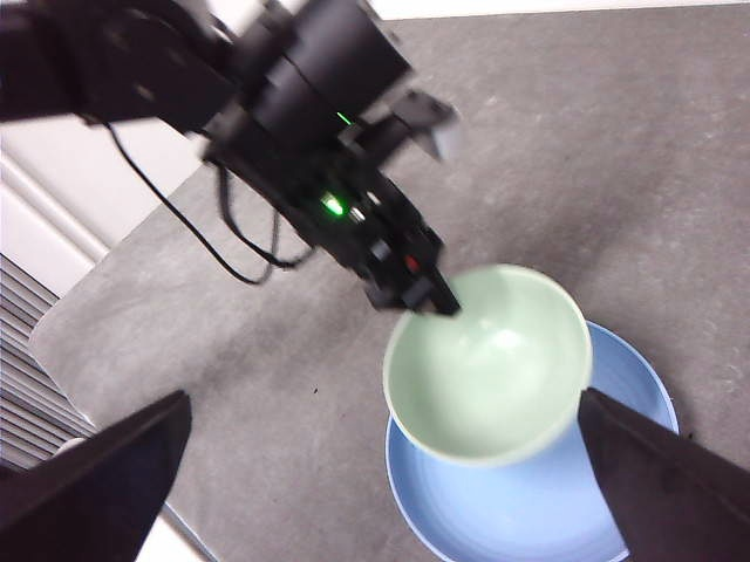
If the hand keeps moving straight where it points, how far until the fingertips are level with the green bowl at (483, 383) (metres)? about 0.205 metres
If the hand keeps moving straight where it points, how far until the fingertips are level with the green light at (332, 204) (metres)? about 0.178 metres
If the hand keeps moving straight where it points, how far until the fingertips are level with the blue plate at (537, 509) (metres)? about 0.171 metres
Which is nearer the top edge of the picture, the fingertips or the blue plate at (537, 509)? the fingertips
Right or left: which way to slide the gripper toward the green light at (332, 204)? left
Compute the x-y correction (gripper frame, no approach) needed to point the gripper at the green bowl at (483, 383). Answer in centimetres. 6.7 centimetres to the right, 12.4 centimetres down
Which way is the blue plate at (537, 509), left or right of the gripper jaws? right
